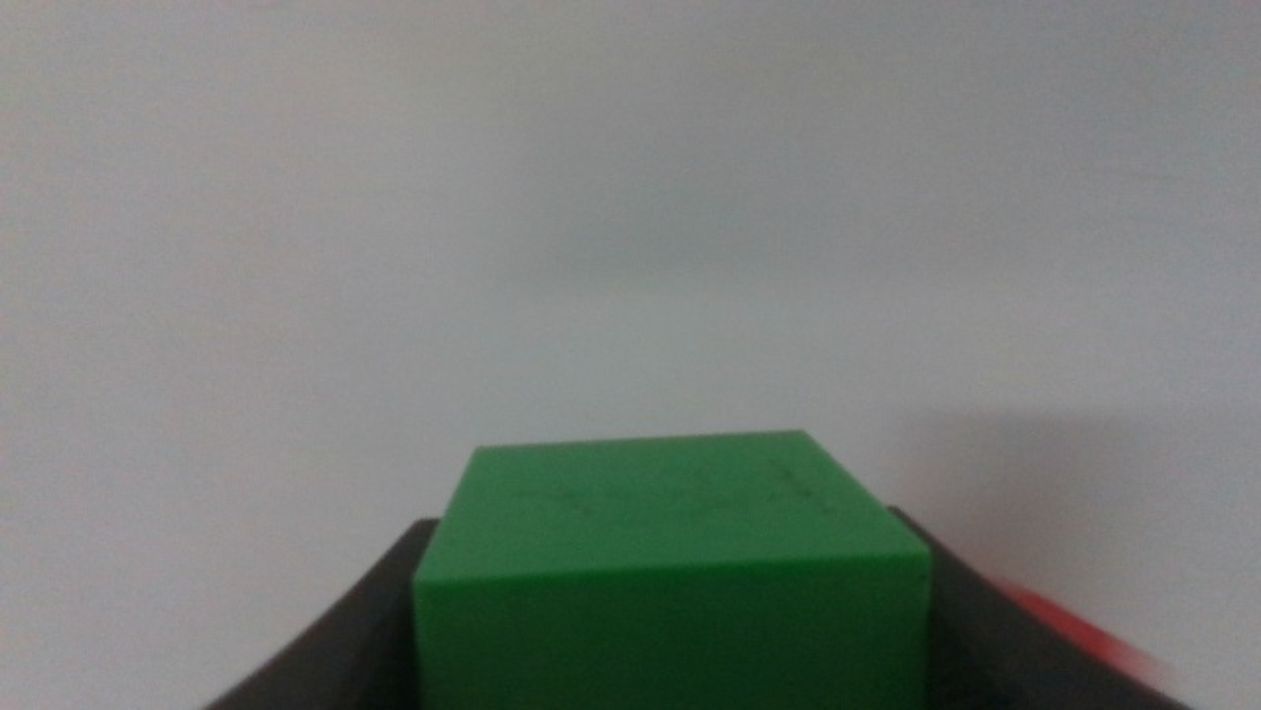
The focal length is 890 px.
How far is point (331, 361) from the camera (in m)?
0.214
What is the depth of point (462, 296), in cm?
21.7
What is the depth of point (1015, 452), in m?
0.236
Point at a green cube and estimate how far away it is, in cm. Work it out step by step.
Location: (680, 570)
Edges: (418, 570), (929, 570)
Span in the image = 929 − 418 = 511 px
Actual span ≈ 5.5 cm
Distance from the camera = focal length × actual span / span in the image = 890 × 5.5 / 511 = 9.6 cm
